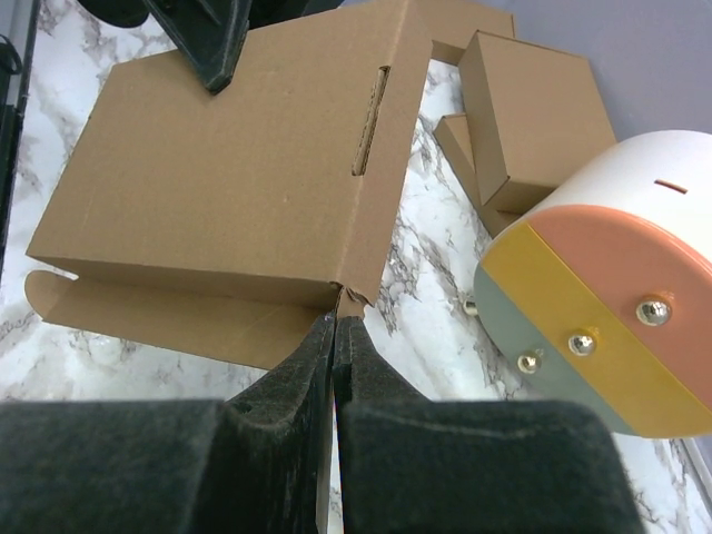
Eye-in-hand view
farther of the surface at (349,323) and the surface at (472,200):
The surface at (472,200).
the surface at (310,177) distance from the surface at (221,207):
1.7 inches.
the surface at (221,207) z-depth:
7.3 inches.
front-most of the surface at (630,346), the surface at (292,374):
The surface at (292,374).
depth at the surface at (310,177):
6.7 inches.
